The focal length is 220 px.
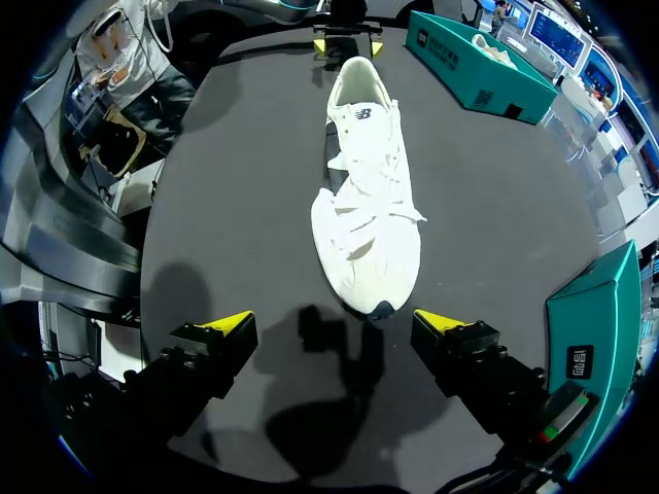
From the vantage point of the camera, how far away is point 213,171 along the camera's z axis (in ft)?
0.967

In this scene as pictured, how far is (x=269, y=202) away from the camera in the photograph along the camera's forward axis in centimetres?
27.1

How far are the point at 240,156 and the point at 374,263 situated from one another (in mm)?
264

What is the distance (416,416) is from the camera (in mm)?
173

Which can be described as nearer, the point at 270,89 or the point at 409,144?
the point at 409,144

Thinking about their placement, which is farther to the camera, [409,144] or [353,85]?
[409,144]

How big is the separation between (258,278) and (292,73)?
1.470 ft

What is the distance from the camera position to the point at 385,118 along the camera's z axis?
19.0 centimetres

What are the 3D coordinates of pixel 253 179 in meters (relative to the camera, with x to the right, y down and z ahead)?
(-0.113, -0.080, 0.285)

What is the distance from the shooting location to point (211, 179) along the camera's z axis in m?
0.289

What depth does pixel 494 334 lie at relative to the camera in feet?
0.199

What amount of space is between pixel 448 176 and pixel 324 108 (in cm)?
23.5

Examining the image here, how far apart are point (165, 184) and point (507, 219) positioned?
566 mm

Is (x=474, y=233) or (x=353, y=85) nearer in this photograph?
(x=353, y=85)

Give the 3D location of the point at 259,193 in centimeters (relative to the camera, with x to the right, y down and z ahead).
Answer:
(-9.9, -5.7, 27.6)

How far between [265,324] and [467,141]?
41.9 centimetres

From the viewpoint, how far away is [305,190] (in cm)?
27.5

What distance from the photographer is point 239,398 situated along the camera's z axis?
0.185m

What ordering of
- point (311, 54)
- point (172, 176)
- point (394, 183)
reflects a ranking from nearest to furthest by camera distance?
point (394, 183)
point (172, 176)
point (311, 54)

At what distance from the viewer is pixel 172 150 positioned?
0.323 m

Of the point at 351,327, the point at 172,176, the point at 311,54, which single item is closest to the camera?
the point at 351,327

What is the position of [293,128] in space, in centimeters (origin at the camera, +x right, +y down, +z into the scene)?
(-6.5, -17.6, 31.8)

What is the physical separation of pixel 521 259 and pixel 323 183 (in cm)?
30.9
